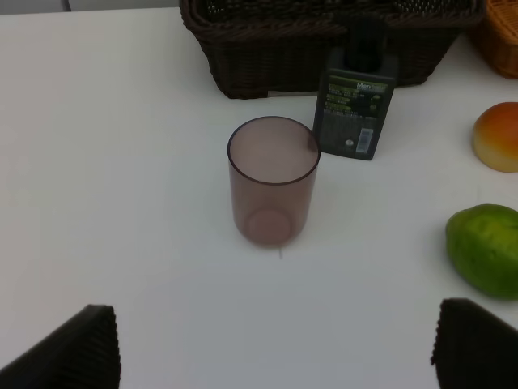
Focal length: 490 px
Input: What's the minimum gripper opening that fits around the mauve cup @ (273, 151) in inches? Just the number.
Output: 2.4
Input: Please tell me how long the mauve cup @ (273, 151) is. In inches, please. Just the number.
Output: 4.2
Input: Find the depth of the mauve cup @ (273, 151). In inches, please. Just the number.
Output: 15.3
